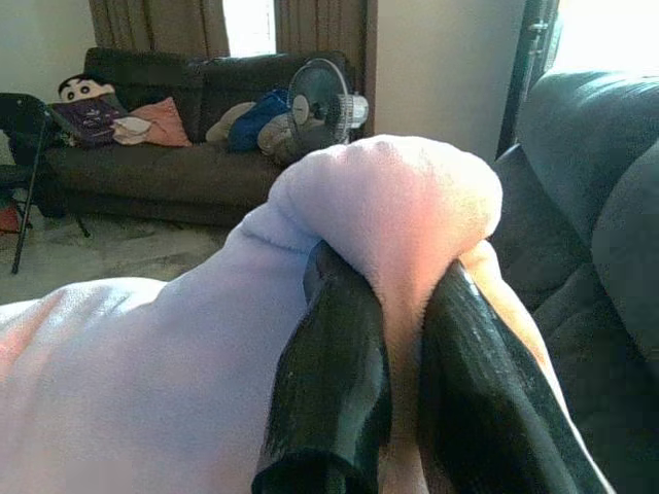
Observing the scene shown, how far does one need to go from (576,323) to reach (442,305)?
1.546 feet

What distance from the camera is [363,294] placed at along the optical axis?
0.219 feet

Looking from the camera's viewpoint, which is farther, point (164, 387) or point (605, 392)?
point (605, 392)

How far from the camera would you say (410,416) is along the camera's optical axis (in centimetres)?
7.0

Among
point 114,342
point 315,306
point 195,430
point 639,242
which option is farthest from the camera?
point 639,242

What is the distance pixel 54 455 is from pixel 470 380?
11.0 cm

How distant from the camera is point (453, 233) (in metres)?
0.075

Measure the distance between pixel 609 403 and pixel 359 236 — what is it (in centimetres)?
38.3

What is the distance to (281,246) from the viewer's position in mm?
114

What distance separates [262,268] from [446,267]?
0.186ft

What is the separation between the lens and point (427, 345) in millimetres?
66

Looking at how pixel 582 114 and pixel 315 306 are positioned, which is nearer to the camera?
pixel 315 306

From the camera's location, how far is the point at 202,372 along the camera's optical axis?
101mm

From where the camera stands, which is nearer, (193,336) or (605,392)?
(193,336)

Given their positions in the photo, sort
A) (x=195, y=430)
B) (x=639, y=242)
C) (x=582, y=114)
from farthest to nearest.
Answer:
1. (x=582, y=114)
2. (x=639, y=242)
3. (x=195, y=430)

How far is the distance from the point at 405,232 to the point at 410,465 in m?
0.039

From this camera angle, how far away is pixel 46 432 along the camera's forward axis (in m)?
0.113

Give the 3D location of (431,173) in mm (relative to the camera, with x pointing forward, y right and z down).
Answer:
(78, 19, -13)

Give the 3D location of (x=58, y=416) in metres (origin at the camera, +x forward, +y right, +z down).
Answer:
(0.114, -0.074, 0.047)

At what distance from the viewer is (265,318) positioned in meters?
0.105

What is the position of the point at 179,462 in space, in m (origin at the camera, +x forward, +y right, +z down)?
(0.091, -0.033, 0.048)

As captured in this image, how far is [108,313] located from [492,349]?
12.5cm

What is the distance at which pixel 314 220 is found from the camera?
0.092 meters
